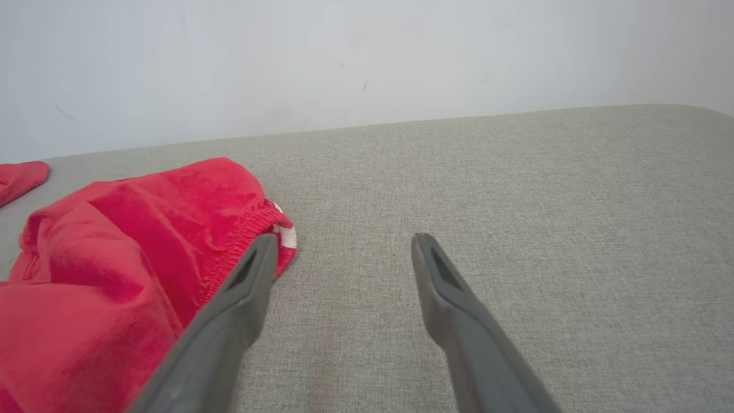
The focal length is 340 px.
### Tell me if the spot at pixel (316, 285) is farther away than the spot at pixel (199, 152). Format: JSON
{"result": false}

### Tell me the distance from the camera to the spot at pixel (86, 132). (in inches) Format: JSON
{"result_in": 23.7}

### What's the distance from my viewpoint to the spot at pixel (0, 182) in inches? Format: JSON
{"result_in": 13.6}

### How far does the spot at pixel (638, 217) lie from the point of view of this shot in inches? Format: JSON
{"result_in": 8.9}

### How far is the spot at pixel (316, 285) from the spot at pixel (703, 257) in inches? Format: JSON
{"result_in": 9.0}

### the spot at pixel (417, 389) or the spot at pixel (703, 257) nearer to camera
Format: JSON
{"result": "spot at pixel (417, 389)"}

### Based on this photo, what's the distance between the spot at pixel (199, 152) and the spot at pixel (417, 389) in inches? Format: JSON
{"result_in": 13.7}

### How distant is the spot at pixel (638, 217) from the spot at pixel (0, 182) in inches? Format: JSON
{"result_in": 23.7}

